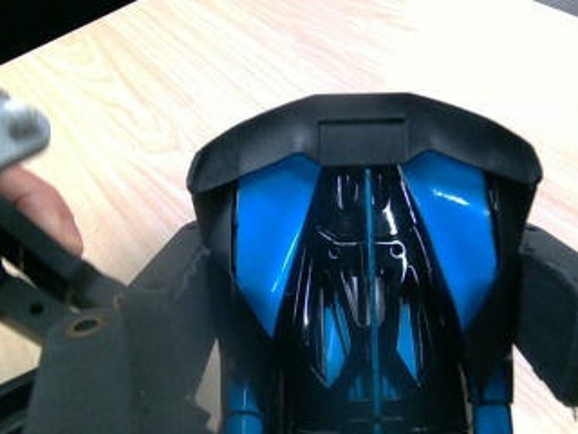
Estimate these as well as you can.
In camera coordinates, point [392, 75] has a depth of 12.8 inches.
As the crow flies, point [577, 169] to point [396, 91] is 5.6 inches.
In the comparison between point [512, 156] and point [286, 24], the closer to the camera is point [512, 156].
